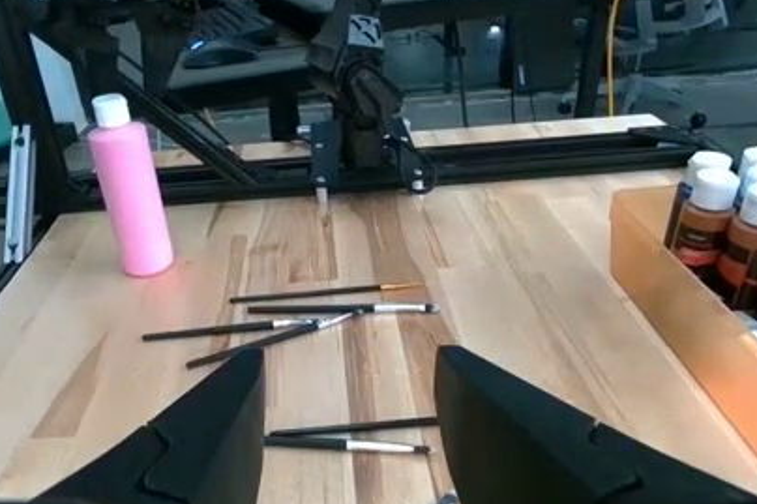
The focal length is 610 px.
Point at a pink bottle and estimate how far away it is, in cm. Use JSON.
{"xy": [122, 152], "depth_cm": 50.6}
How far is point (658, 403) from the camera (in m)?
0.384
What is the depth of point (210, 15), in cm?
50.3
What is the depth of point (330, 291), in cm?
52.2
